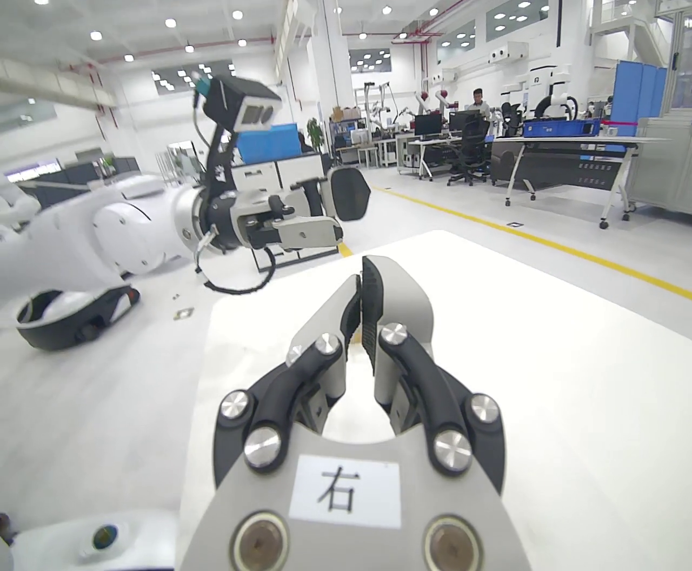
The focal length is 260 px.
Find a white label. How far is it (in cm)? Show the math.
Pixel: (332, 490)
Edge pixels: (293, 486), (400, 496)
Size in pixels = sqrt((400 - 293)^2 + (496 - 486)^2) = 107 px
True size ≈ 2.5 cm
Depth = focal length * true size / size in pixels = 260 * 2.5 / 107 = 6.1 cm
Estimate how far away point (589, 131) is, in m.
2.235
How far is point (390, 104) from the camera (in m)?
6.552
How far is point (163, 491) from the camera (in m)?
0.836
